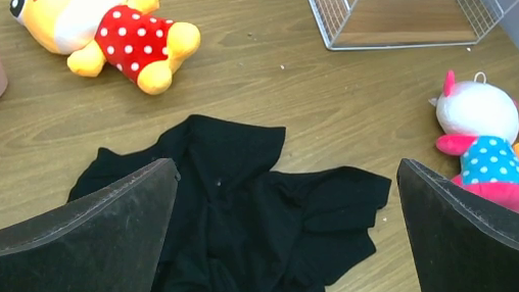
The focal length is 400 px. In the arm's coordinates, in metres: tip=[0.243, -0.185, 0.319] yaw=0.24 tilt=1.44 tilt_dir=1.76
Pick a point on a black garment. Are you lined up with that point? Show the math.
Black garment: pixel (228, 246)
Spot straight below the gripper: (206, 284)
Offset right in the picture: about 0.017 m
Offset up in the picture: about 0.035 m
Picture right, in the arm's axes = (cos(yaw), sin(yaw)) = (cos(0.24), sin(0.24)) = (0.971, 0.238)
Picture up, in the arm's axes = (-sin(yaw), cos(yaw)) = (-0.238, 0.971)
Move = offset right * picture right + offset up * picture up = 0.017 * (0.971, 0.238) + 0.035 * (-0.238, 0.971) = (0.008, 0.038) m
Target = tip + move = (0.243, -0.185) + (0.008, 0.038) = (0.251, -0.147) m
Distance to move = sqrt(0.008^2 + 0.038^2) = 0.039 m
Lined up (within 0.02 m)? 0.039 >= 0.02, so no
